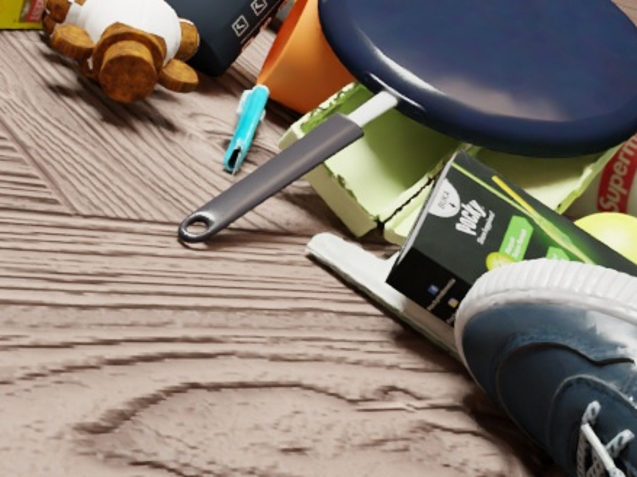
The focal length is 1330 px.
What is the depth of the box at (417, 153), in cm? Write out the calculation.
Edge pixels: (281, 134), (565, 208)
Physical size: about 15.7 cm
Apparent size = sqrt((565 - 281)^2 + (208 - 134)^2) = 293 px
Depth = focal length * physical size / apparent size = 1330 * 15.7 / 293 = 71.3 cm
